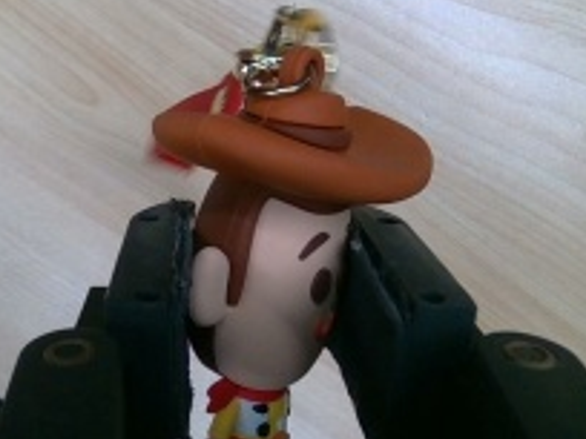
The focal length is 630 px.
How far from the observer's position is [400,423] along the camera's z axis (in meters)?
0.08

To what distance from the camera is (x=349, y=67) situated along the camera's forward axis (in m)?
0.27

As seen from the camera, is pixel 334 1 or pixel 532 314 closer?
pixel 334 1

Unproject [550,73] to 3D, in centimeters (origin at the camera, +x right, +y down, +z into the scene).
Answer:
(11.0, -6.3, 28.7)

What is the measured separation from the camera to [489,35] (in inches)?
11.06

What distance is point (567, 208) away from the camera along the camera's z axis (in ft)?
0.96

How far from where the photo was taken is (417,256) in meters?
0.09

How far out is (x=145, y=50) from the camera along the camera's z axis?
0.850 feet

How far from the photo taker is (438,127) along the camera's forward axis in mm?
282

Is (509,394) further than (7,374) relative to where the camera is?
No

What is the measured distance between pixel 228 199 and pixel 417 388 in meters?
0.04

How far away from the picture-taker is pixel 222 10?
0.861ft

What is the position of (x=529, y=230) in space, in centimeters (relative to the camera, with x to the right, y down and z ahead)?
(10.4, 0.5, 29.2)

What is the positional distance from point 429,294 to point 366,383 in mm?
18

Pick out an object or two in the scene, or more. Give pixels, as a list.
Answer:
- wide brown hat [349,159]
- red strap [216,104]

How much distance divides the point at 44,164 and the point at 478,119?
18.8 centimetres

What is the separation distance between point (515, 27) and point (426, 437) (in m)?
0.24

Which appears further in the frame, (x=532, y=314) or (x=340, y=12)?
(x=532, y=314)
